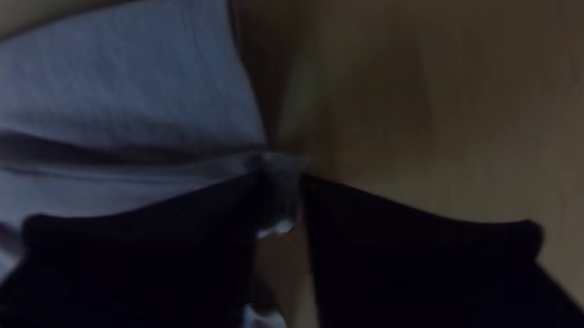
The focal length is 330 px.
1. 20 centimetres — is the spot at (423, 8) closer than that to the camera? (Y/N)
Y
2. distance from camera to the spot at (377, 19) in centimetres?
approximately 11.7 centimetres
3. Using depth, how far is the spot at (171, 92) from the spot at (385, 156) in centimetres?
approximately 8.1 centimetres
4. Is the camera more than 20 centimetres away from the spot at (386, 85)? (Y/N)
N
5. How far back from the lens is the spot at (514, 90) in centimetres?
approximately 11.8 centimetres
